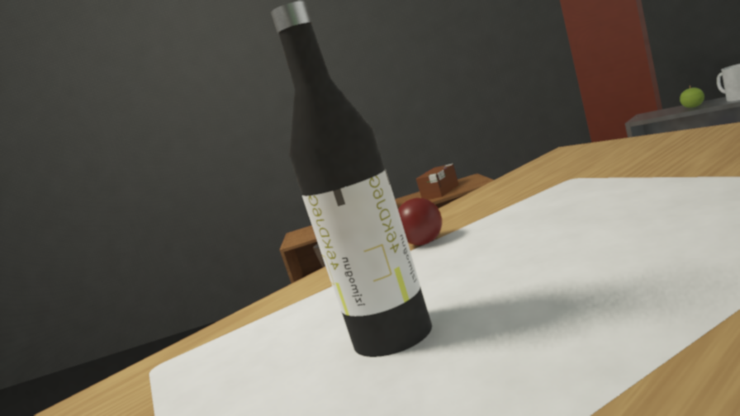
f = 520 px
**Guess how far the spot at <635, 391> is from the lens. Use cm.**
Approx. 31.2 centimeters

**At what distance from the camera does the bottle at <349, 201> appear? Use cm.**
Approx. 42.4 centimeters

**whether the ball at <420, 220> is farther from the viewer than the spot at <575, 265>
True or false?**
True

